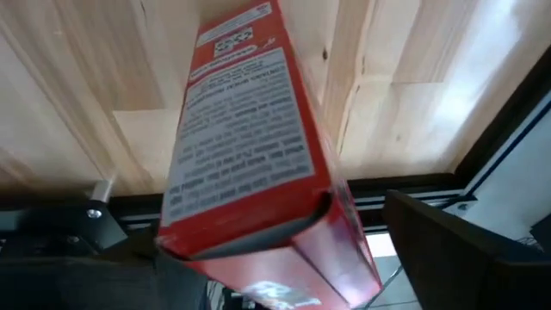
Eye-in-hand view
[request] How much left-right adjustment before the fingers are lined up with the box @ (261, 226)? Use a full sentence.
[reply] The TCP must translate sideways to align with the box @ (261, 226), by 1.4 cm to the left.
